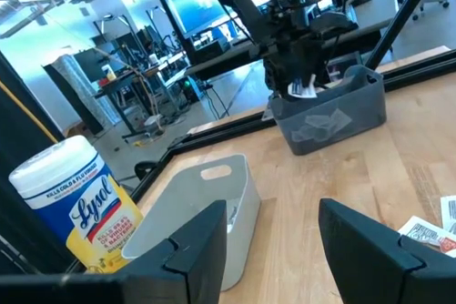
The gripper is lined up with the long white packet at (418, 228) once it moves 17.3 cm to the right and 12.0 cm down.
Along the gripper's pointing direction, the long white packet at (418, 228) lies ahead of the fingertips by 16.8 cm.
